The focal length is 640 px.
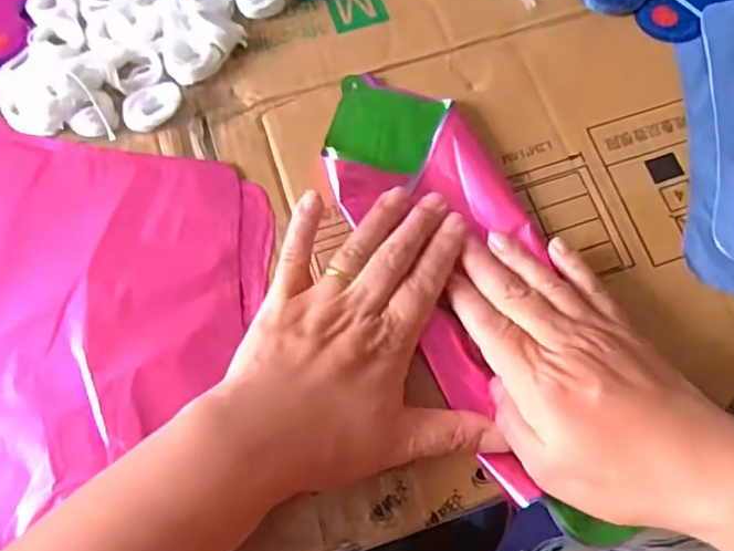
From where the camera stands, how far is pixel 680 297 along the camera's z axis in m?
0.325

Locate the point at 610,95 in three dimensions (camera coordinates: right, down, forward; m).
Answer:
(0.144, -0.105, 0.368)

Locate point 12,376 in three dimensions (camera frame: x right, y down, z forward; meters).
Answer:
(-0.171, 0.050, 0.326)

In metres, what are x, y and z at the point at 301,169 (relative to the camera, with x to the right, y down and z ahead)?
(-0.035, -0.058, 0.360)

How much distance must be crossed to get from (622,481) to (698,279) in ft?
0.451

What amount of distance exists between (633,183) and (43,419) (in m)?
0.328

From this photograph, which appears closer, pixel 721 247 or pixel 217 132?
pixel 721 247

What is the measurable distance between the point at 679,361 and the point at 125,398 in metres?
0.278

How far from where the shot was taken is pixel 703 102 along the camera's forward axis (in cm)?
36.0

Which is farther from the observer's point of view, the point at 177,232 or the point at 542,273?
the point at 177,232

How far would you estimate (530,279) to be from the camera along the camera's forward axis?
308 mm

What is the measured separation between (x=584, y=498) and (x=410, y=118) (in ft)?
0.738

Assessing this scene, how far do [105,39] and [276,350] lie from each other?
9.24 inches

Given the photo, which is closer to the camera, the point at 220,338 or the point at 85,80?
the point at 220,338

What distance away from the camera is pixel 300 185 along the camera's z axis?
35.6 centimetres

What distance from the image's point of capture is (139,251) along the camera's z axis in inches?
13.66

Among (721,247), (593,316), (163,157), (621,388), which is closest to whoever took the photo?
(621,388)

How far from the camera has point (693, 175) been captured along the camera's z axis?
0.345m

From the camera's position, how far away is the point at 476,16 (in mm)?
396

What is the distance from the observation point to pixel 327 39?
39.7 centimetres

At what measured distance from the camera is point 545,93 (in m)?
0.371

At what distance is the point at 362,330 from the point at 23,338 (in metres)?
0.170

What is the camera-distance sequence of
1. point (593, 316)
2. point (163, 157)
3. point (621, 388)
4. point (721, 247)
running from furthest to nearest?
point (163, 157) → point (721, 247) → point (593, 316) → point (621, 388)
